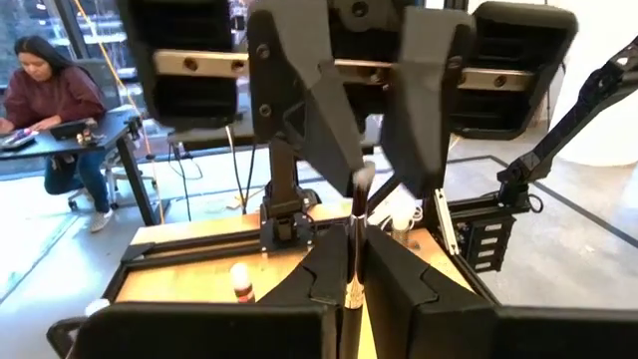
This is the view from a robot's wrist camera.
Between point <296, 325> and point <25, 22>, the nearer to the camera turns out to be point <296, 325>.
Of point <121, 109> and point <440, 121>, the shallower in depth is point <440, 121>.
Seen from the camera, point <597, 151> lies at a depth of 2.91 m.
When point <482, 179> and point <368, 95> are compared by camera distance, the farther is point <482, 179>.
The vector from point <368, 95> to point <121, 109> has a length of 2.67 m.
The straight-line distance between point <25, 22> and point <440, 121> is 3.83 m.
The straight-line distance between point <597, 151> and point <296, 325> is 3.83 m.
